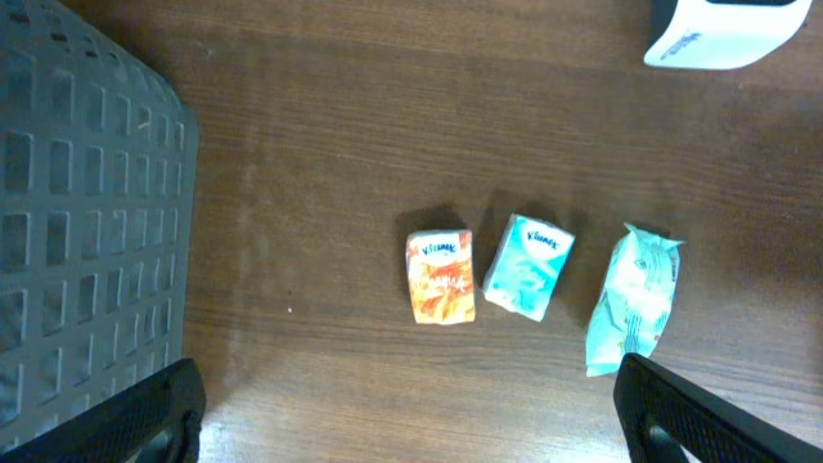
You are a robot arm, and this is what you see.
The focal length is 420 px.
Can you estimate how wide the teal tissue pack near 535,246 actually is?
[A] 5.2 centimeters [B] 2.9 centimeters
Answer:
A
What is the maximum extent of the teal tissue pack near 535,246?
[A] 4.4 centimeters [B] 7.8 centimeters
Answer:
B
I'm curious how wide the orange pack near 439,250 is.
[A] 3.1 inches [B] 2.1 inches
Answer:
B
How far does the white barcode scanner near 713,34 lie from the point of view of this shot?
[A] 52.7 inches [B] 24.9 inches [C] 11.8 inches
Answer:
C
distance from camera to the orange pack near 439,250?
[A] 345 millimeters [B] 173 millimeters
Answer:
A
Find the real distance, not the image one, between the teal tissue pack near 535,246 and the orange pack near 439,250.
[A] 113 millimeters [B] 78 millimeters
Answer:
B
